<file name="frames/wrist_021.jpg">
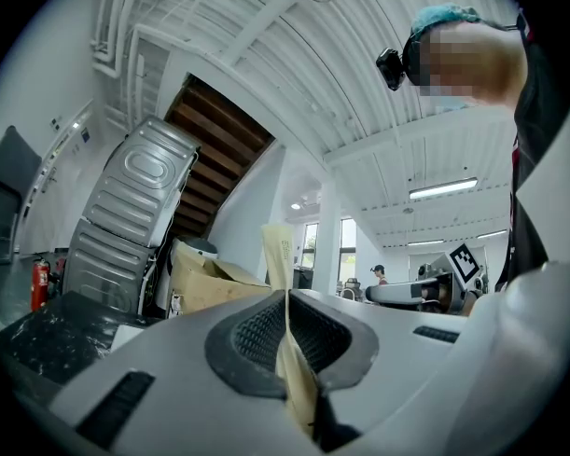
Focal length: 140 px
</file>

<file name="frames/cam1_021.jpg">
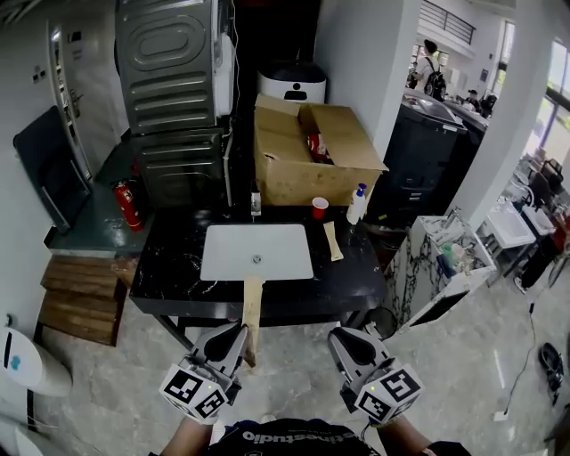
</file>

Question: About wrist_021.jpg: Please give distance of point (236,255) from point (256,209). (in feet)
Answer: Around 1.8 ft.

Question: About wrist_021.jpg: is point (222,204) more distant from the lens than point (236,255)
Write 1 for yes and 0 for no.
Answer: 1

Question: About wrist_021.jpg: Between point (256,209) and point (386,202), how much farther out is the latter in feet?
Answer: Around 3.5 ft.

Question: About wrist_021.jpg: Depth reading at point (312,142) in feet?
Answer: Around 5.3 ft.

